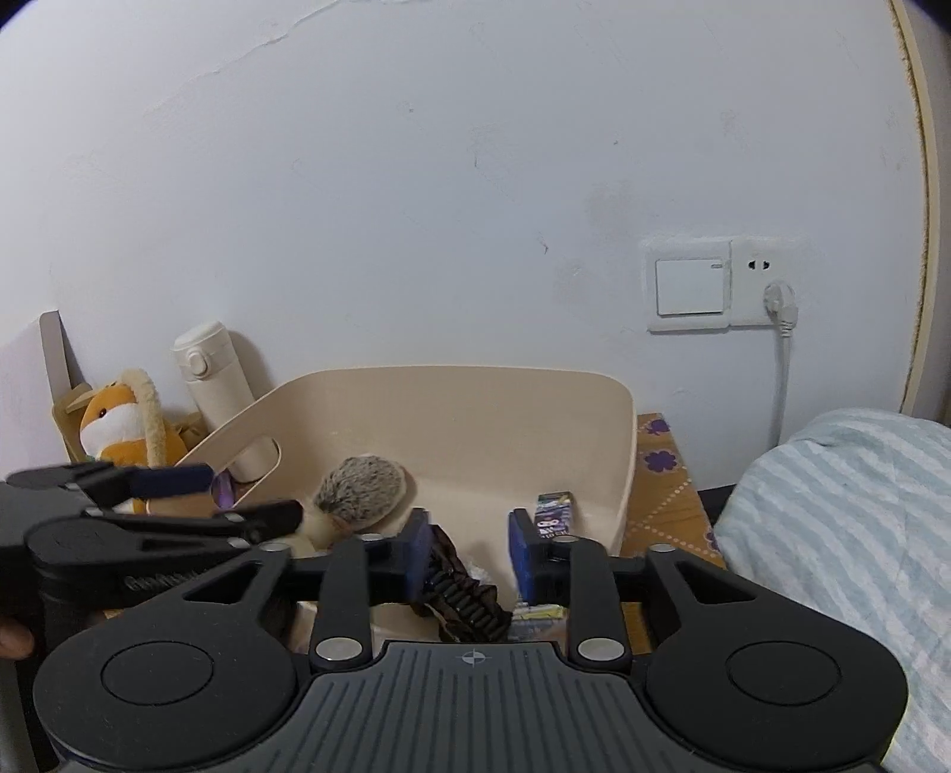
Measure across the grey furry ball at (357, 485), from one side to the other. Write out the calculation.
Actual size ≈ 5.8 cm
Edges: (339, 466), (386, 514)
Apparent size = √((386 − 339)² + (514 − 466)²) = 67 px
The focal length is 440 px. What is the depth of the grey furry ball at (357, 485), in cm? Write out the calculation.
Depth = focal length × actual size / apparent size = 440 × 5.8 / 67 = 38.1 cm
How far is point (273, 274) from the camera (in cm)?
41.6
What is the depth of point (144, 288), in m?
0.43
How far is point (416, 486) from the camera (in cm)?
40.0
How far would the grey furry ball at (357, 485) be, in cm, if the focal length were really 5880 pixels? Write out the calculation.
Depth = focal length × actual size / apparent size = 5880 × 5.8 / 67 = 509.0 cm
